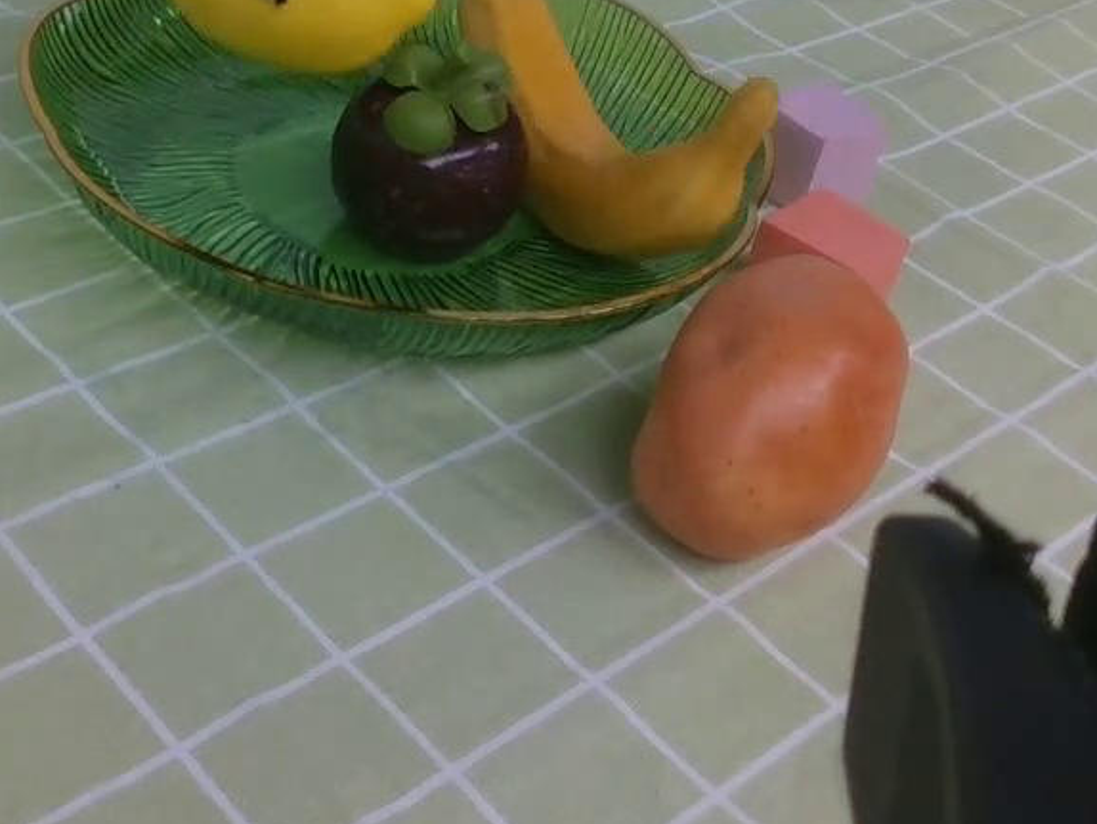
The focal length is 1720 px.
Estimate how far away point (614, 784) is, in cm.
37.7
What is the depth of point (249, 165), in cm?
56.5
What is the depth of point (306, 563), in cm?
41.9
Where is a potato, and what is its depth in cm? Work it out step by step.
Position in the image: (773, 404)
Endpoints: (664, 361), (885, 462)
Span in the image = sqrt((885 - 664)**2 + (462 - 361)**2) = 243 px
True span ~ 6.0 cm
Depth = focal length * true span / span in the image = 1720 * 6.0 / 243 = 42.5 cm
